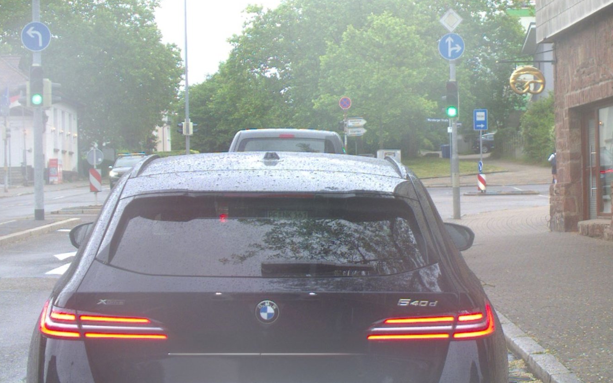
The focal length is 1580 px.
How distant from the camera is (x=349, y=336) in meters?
5.47

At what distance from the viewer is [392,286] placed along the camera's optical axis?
5547mm

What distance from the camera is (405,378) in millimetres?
5449

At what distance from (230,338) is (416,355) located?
2.15 feet

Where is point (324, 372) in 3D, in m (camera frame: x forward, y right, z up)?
(5.44, 0.06, -0.62)

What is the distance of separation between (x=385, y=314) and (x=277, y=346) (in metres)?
0.39

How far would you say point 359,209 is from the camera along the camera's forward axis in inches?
215

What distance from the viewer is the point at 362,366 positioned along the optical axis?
552cm

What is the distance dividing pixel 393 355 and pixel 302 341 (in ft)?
1.07

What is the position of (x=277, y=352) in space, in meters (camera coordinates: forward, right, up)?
(5.46, -0.10, -0.55)

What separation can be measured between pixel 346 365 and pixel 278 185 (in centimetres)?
66

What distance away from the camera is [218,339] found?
5.45m

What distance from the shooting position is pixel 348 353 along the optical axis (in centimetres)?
549

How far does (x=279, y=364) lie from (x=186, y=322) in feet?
1.18

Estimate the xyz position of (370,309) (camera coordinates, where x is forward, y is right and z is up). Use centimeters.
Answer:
(547, 22, -41)

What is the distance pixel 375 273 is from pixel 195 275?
25.0 inches

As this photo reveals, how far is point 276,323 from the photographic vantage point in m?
5.43

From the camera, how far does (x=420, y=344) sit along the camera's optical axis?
5.49m
